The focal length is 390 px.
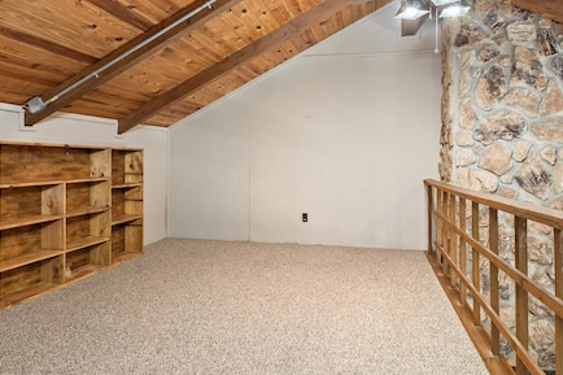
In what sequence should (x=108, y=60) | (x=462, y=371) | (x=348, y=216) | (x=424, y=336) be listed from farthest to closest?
(x=348, y=216), (x=108, y=60), (x=424, y=336), (x=462, y=371)

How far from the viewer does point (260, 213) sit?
16.4ft

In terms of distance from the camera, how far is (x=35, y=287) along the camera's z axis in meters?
3.28

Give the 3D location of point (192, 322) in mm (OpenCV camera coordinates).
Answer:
(-573, 864, 2592)

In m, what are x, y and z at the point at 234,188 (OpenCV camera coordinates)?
(-0.61, 0.01, 5.04)

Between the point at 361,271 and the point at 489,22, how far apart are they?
2.55m

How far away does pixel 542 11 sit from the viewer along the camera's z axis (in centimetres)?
314

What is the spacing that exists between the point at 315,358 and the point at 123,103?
3086 millimetres

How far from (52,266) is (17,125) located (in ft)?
3.95

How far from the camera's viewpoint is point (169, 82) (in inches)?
154

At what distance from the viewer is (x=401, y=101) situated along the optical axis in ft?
14.8

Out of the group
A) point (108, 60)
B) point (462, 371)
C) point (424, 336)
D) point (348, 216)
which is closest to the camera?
point (462, 371)

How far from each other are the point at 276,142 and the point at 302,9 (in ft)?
5.75

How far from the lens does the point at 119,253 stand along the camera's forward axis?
438 cm

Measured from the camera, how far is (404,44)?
4.43 metres

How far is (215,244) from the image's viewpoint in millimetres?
4866

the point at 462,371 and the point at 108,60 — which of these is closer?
the point at 462,371

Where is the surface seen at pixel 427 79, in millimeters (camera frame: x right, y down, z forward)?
(1654, -1227, 4418)

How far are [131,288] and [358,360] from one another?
1.98 meters

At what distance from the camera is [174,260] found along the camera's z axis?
414 centimetres

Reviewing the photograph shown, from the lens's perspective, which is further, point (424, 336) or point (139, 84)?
point (139, 84)

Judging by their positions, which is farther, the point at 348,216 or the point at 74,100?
the point at 348,216

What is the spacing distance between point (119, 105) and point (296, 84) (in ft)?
6.66
